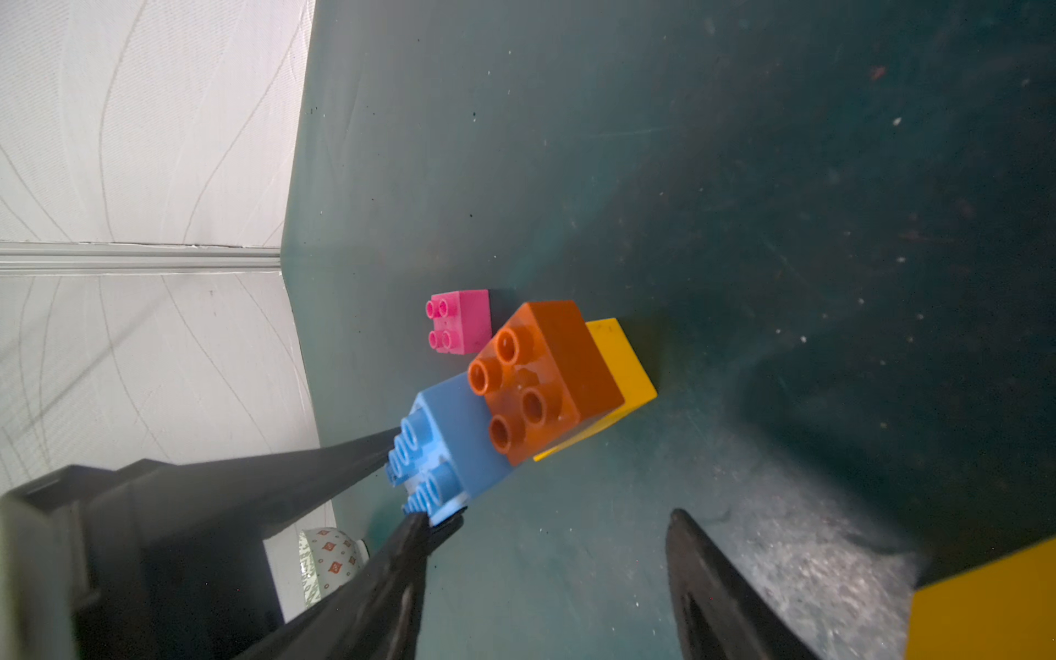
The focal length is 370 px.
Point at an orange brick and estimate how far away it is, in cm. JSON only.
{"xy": [540, 377], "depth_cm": 9.5}
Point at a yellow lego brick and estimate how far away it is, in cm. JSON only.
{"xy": [617, 353], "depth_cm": 13.6}
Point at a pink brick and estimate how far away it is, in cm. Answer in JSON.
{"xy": [460, 310], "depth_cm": 19.8}
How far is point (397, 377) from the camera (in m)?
0.320
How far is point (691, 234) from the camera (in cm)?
12.2
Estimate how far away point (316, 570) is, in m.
0.384
